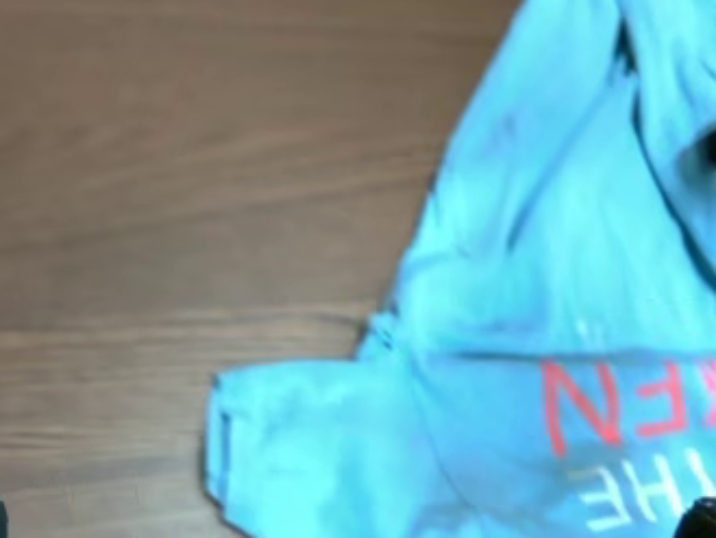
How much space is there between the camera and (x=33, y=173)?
0.378 metres

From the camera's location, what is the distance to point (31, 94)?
15.73 inches

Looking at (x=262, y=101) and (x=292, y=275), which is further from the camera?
(x=262, y=101)

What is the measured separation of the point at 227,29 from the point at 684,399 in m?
0.370

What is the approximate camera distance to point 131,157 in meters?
0.399

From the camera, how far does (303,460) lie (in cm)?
34.8

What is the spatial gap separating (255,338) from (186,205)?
0.087 metres

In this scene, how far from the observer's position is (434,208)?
0.444 metres

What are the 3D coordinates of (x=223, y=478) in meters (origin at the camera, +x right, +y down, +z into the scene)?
(-0.064, 0.099, 0.333)

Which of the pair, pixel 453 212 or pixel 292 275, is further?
pixel 453 212

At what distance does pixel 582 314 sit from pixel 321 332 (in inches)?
6.63

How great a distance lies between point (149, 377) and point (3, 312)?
77 mm

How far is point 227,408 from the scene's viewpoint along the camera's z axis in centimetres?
34.9

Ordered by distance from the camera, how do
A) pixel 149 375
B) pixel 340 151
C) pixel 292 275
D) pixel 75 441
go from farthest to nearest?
1. pixel 340 151
2. pixel 292 275
3. pixel 149 375
4. pixel 75 441

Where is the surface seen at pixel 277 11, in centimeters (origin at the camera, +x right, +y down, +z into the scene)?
(-5.6, -17.7, 48.6)

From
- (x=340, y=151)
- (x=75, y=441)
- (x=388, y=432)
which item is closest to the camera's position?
(x=75, y=441)

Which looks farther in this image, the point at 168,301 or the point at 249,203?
the point at 249,203

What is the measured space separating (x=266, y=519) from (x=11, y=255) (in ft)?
0.600

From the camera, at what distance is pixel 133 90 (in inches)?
16.57

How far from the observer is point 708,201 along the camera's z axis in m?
0.500

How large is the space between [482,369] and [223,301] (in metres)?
0.149

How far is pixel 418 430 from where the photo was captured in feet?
1.224

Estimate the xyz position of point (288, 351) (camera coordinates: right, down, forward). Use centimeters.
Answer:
(-3.7, 4.4, 37.3)
